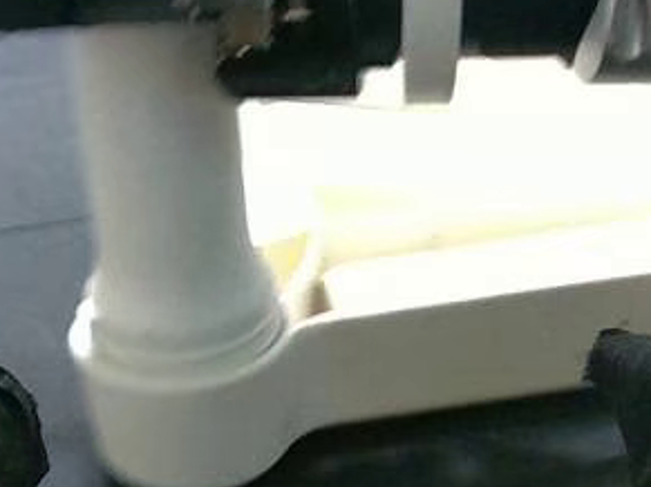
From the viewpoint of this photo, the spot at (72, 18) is 6.3 in away.
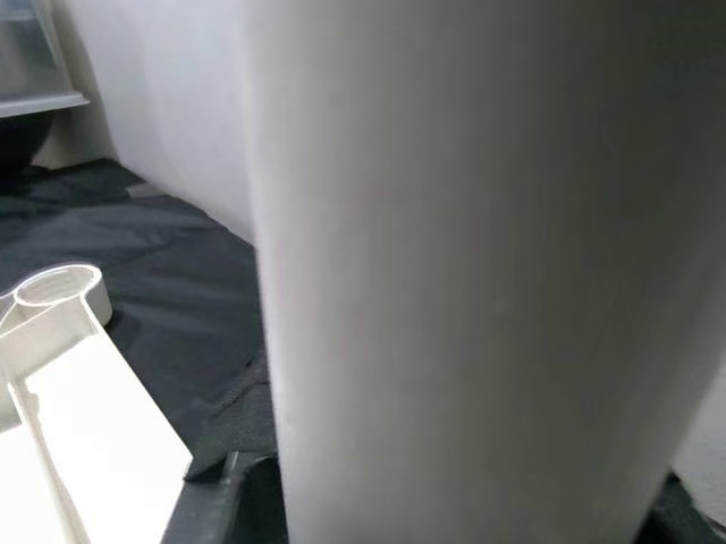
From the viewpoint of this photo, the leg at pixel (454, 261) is 1.8 in away.
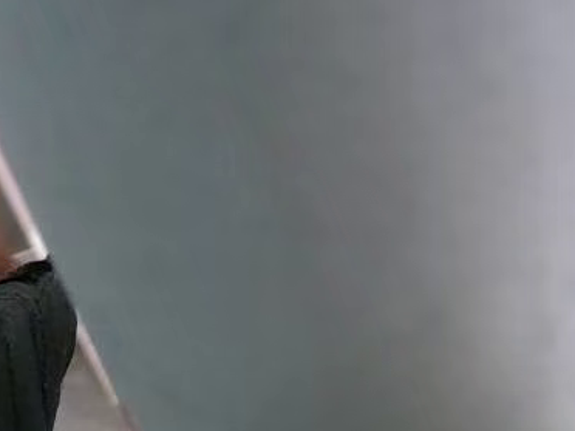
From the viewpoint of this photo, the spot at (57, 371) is 3.4 in away.
